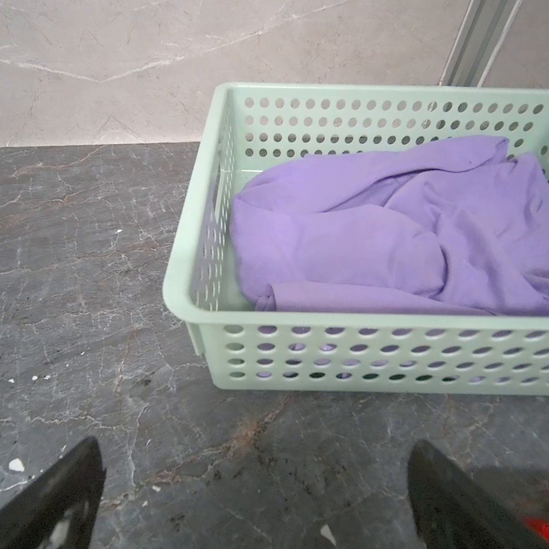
jaw alignment to the mint-green basket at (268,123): Right 1.4 cm and up 7.6 cm
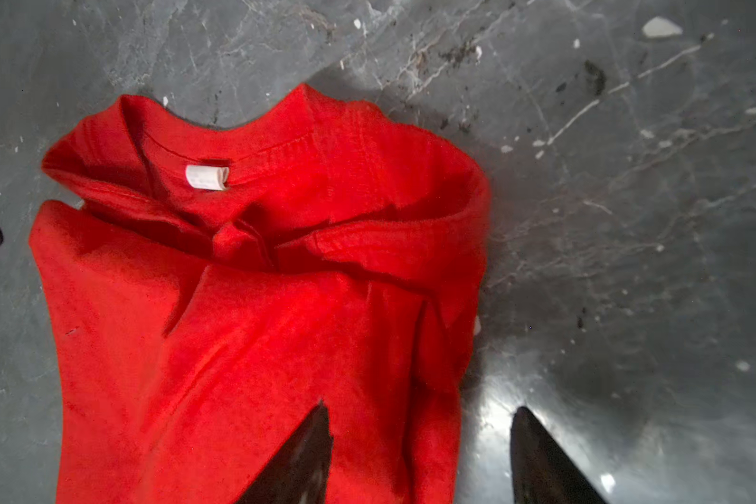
jaw alignment to the red cloth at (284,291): Left 5.2 cm and up 1.5 cm
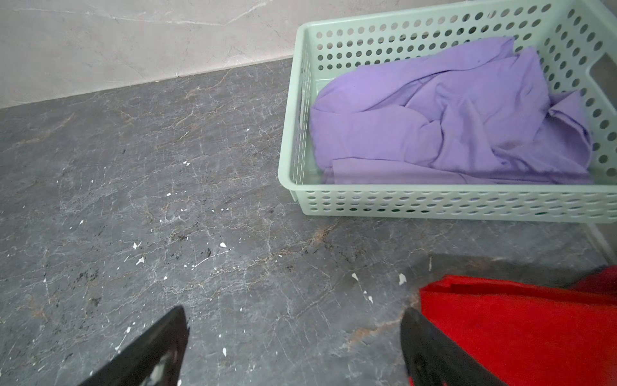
jaw alignment to the mint-green basket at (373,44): Right 11.8 cm and up 12.6 cm
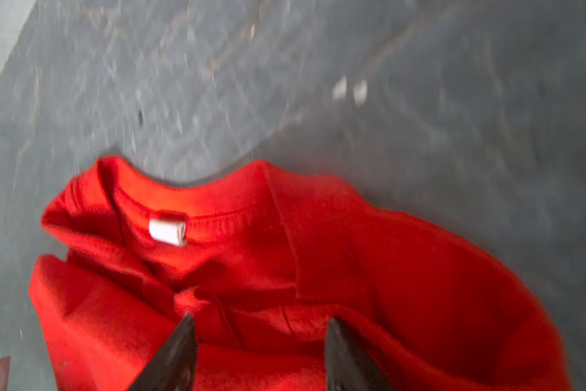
jaw alignment to the red cloth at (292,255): Right 1.2 cm and up 1.9 cm
